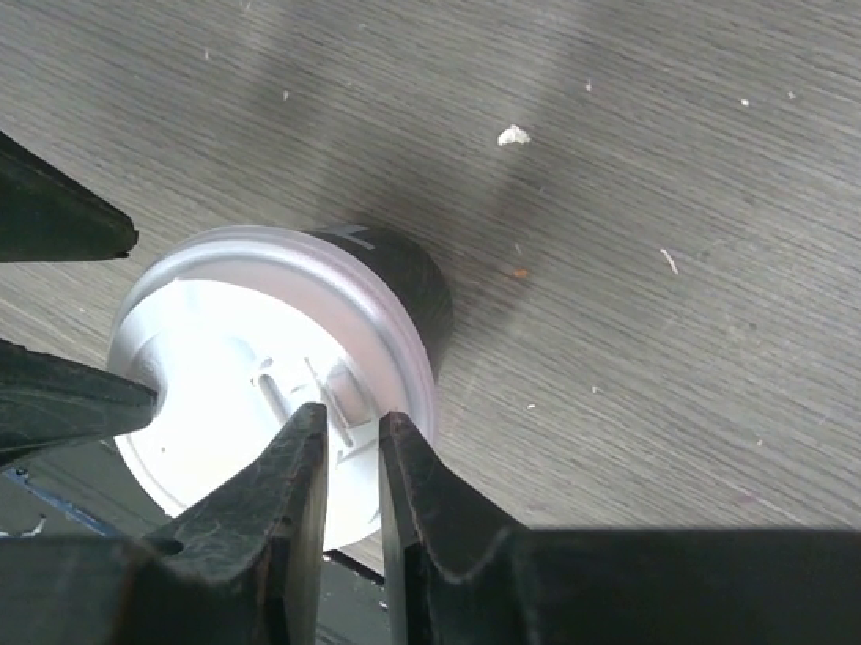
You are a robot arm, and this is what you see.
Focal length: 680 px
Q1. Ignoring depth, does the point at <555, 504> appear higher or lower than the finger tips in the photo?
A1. Lower

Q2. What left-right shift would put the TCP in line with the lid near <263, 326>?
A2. Left: 1.9 cm

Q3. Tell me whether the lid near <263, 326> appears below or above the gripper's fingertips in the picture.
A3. Above

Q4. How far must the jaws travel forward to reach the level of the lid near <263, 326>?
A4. 1.6 cm

